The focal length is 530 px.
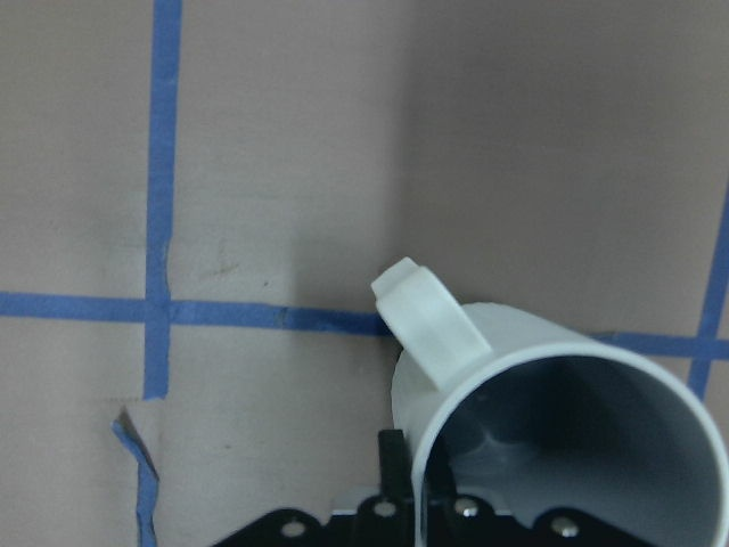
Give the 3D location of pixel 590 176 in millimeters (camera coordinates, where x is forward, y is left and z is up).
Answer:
(223, -94, 42)

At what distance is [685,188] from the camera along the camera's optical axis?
227 millimetres

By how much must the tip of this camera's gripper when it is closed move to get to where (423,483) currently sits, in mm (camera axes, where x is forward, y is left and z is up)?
(-32, -1, 7)

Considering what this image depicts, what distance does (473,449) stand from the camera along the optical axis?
0.228m

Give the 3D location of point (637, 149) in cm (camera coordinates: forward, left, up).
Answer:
(22.2, -11.4, 5.3)

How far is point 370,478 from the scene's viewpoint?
0.777 feet

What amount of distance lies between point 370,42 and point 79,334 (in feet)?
0.543

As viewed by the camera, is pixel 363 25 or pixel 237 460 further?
pixel 237 460

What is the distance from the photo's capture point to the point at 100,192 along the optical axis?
0.679ft

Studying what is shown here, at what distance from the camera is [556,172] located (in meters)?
0.221

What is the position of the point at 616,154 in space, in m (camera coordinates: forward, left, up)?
(0.222, -0.105, 0.051)

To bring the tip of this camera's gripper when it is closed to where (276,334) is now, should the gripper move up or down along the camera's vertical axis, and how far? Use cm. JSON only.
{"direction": "up", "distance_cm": 3.3}

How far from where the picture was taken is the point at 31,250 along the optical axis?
0.208m

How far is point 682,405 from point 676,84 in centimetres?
14.1

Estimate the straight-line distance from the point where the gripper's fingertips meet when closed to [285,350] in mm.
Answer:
83

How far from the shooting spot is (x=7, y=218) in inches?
8.10

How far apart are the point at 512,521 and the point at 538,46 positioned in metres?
0.179

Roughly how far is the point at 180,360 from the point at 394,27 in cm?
16.0

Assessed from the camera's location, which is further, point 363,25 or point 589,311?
point 589,311

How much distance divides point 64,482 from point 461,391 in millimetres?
188

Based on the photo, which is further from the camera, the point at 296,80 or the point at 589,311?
the point at 589,311

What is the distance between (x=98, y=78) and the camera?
0.200 meters

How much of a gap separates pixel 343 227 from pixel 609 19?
0.447 ft

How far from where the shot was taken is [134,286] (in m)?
0.214

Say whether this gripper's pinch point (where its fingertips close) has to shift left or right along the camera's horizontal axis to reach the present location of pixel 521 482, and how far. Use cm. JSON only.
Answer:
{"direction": "right", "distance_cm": 5.0}
